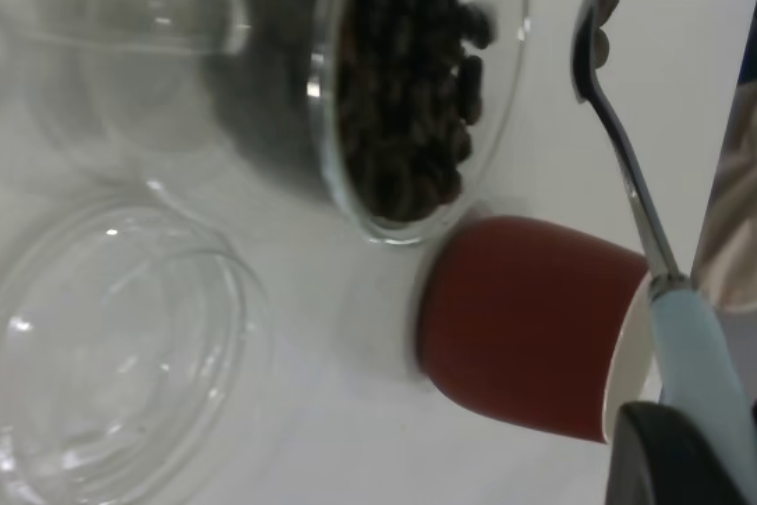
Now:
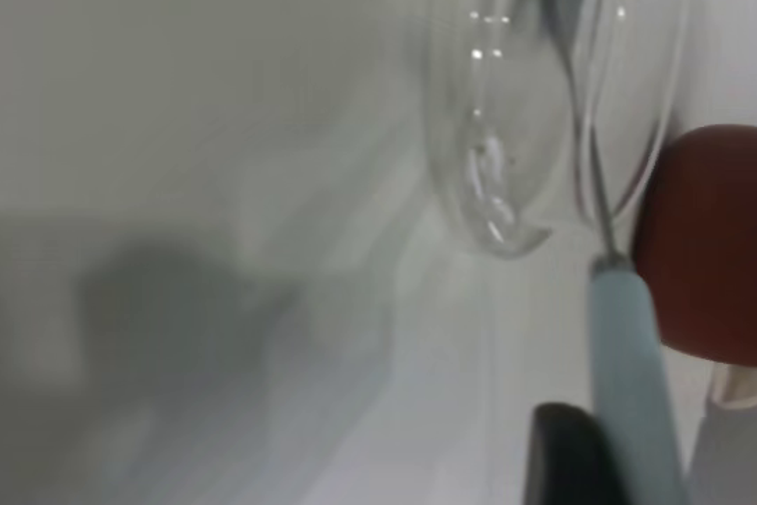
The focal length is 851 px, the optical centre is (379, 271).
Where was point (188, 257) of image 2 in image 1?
out of view
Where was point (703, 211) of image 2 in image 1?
[451, 325]
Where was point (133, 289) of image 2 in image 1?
out of view
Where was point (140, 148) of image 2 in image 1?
out of view
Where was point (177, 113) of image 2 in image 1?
out of view
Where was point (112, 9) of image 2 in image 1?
out of view
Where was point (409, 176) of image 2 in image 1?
out of view
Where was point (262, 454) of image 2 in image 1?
out of view
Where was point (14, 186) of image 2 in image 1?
out of view
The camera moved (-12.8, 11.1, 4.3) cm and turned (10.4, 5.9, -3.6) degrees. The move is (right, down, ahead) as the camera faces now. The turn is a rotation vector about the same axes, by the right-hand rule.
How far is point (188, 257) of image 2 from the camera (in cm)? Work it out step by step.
Same point in image 1: out of view, so can't triangulate
Estimated depth ≈ 9.9 cm
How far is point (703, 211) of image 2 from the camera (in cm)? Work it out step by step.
Same point in image 1: (451, 325)
Lens distortion: small
With the camera's turn undone = (451, 325) rotated by (-10.4, -5.9, 3.6) degrees = (355, 485)
Shift in x = 355 − 703 = -348 px
Pixels from centre = 355 − 379 = -24 px
Depth = (focal length × move right − pixels from centre × move ahead) / shift = (851 × (-12.8) − (-24) × 4.3) / (-348) = (-10892.8 − (-103.2)) / (-348) = -10789.6 / (-348) = 31.0 cm
